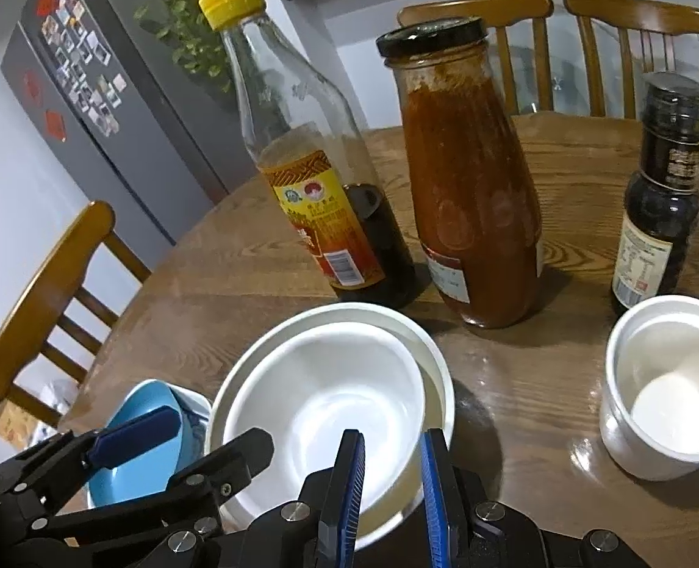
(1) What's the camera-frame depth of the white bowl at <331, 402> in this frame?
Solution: 9.1 inches
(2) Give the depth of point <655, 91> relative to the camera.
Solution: 4.1 inches
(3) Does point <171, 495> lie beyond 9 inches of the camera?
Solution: no
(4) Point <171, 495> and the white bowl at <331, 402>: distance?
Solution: 5.6 inches
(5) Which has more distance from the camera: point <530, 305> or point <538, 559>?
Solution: point <530, 305>
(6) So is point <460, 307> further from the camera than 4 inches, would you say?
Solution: yes
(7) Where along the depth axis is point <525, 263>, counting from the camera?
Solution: 7.7 inches
